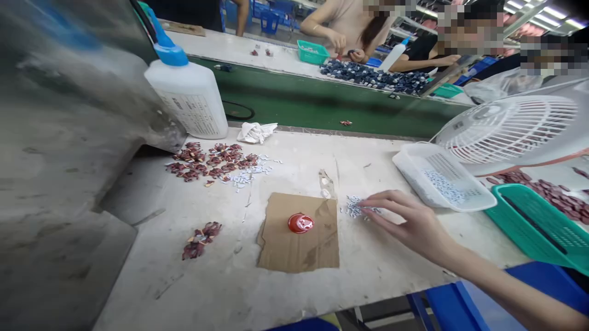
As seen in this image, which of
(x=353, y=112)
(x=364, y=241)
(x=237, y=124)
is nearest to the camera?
(x=364, y=241)

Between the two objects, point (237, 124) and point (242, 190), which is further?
point (237, 124)

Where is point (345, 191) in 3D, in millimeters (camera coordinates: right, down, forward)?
(114, 69, 300)

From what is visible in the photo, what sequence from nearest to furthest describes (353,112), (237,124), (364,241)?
(364,241) < (237,124) < (353,112)

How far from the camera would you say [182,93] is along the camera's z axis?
0.181 metres

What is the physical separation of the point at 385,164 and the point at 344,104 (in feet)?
1.442

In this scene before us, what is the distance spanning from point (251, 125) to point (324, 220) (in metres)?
0.278

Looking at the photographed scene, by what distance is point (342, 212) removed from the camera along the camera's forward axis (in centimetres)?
27.0

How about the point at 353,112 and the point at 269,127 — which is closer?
the point at 269,127

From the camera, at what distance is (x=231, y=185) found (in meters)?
0.253

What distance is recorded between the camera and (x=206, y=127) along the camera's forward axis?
0.256 metres

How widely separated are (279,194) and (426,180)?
318mm

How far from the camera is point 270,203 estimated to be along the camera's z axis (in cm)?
25.2

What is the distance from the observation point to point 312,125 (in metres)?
0.600

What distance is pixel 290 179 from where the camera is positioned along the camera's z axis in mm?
290

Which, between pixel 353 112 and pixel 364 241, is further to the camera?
pixel 353 112

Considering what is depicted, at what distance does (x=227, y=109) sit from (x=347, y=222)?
43.0cm

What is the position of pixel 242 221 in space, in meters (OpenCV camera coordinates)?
(-0.078, 0.116, 0.226)

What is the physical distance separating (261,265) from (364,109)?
2.715 feet

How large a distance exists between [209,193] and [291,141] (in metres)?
0.224

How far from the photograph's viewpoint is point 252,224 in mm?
227

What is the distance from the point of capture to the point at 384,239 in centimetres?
25.5

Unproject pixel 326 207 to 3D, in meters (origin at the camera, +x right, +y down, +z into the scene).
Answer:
(0.067, 0.101, 0.266)
